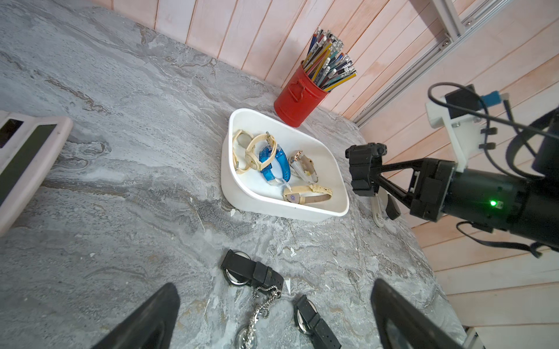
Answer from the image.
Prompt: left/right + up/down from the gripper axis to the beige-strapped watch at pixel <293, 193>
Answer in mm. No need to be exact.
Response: 35 mm right, 94 mm down

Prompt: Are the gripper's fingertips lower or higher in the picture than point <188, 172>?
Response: lower

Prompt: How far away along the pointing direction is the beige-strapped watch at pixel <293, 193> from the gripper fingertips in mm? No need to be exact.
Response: ~242 mm

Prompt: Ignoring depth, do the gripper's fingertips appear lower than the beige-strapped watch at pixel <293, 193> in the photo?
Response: yes

